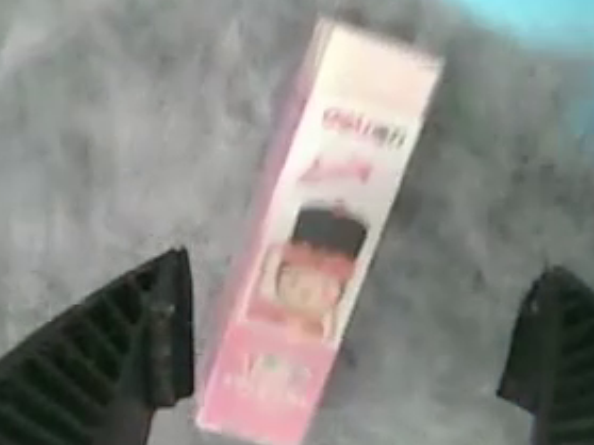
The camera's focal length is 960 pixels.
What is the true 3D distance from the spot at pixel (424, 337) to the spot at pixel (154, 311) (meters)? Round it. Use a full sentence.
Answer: The distance from the spot at pixel (424, 337) to the spot at pixel (154, 311) is 0.05 meters.
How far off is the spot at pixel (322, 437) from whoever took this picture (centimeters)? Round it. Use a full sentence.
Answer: Measured from the camera, the spot at pixel (322, 437) is 16 centimeters away.
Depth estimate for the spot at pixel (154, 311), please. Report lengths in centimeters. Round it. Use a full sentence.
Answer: The z-distance from the camera to the spot at pixel (154, 311) is 12 centimeters.
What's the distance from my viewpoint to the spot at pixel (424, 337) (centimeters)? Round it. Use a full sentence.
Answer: From where the picture was taken, the spot at pixel (424, 337) is about 16 centimeters away.
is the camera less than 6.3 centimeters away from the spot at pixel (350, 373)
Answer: no
